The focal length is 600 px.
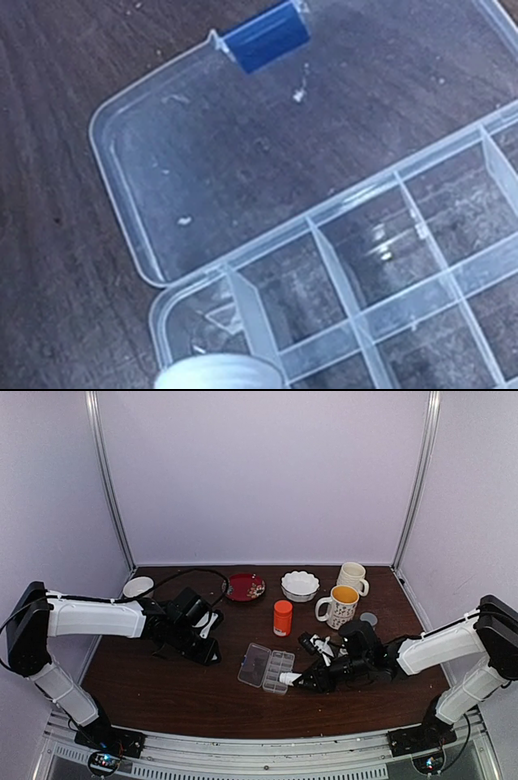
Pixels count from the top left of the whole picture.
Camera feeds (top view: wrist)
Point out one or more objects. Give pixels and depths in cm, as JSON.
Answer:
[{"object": "organizer", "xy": [476, 258], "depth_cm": 13.2}]

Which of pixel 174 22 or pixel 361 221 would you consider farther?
pixel 174 22

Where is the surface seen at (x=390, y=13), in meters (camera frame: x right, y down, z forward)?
(0.046, -0.064, 0.203)

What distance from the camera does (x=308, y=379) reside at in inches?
5.84

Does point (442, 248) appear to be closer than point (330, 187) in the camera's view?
Yes

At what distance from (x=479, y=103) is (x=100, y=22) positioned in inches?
7.54

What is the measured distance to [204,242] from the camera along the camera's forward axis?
186 millimetres

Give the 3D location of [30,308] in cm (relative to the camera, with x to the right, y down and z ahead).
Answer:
(-8.4, 4.0, 20.7)

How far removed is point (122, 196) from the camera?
212 mm

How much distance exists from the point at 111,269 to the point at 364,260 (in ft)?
0.292

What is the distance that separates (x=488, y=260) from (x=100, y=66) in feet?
0.638

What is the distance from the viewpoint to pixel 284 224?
0.164 metres

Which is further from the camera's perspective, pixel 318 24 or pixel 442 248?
pixel 318 24

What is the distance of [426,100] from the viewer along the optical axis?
0.178 metres

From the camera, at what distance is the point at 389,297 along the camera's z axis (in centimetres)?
14.9

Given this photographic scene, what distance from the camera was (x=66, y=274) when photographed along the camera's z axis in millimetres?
207

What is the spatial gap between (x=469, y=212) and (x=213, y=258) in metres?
0.076

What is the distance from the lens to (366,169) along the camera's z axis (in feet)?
0.573
